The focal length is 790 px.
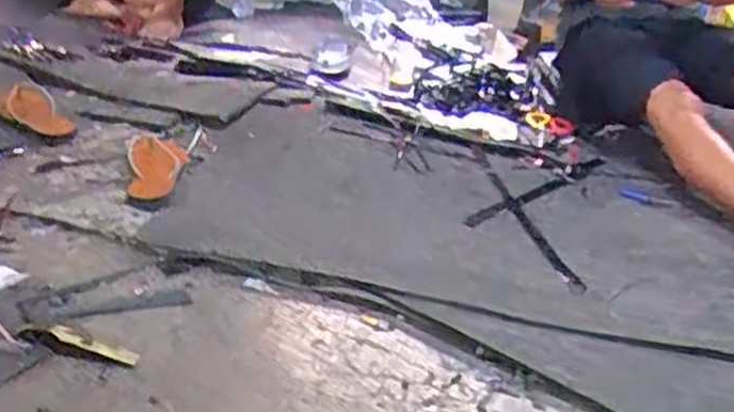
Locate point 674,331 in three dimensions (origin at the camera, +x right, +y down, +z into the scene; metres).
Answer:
(0.429, 0.175, 1.116)

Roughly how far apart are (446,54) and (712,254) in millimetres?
869

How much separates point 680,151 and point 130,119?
1.047 metres

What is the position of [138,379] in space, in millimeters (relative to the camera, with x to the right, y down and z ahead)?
(-264, 200, 901)

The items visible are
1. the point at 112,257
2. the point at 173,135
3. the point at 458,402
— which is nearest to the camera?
the point at 458,402

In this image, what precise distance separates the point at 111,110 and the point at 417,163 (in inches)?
23.26

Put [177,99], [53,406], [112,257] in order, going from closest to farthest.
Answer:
[53,406], [112,257], [177,99]

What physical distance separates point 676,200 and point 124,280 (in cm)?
102.2

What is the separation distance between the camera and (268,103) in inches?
60.42

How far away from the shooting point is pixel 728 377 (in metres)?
1.004

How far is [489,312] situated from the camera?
107.3cm

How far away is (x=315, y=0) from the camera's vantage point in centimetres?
211.2

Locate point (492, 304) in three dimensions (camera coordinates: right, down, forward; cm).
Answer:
(17.1, 13.5, 108.6)

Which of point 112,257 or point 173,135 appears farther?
point 173,135

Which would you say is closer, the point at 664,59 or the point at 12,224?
the point at 12,224

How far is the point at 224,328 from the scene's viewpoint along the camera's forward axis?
39.69 inches

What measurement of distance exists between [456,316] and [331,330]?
0.169 m

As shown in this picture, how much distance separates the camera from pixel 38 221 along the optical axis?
113.9 centimetres

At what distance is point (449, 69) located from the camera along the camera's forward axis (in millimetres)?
1870

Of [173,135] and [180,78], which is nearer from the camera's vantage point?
[173,135]

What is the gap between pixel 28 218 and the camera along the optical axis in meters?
1.147

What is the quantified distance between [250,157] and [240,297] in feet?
1.302

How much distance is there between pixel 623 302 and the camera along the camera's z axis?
116.5 centimetres
